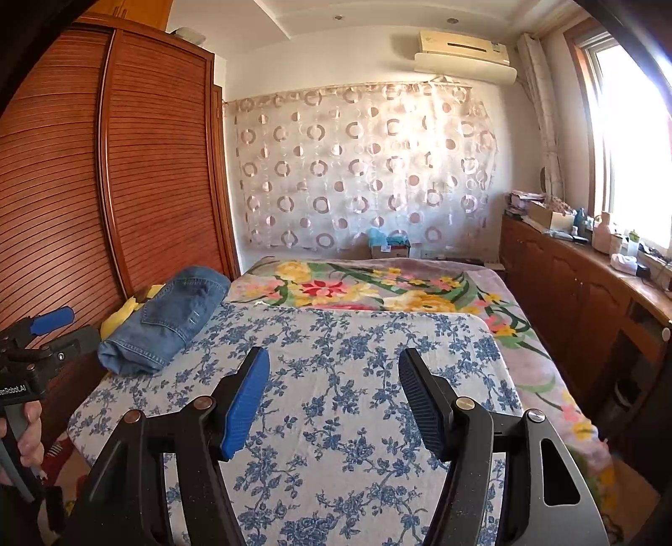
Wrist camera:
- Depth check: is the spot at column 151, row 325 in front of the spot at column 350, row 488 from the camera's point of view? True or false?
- false
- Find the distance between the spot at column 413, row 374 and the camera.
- Roughly 9.4 cm from the viewpoint.
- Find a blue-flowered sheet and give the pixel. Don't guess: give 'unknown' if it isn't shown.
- column 336, row 357
